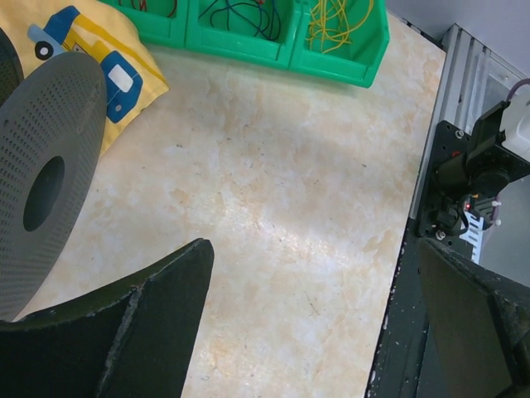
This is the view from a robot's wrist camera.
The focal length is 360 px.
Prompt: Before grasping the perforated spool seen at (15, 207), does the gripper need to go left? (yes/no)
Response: Yes.

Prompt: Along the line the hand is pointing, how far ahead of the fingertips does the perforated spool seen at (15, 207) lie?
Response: 0.047 m.

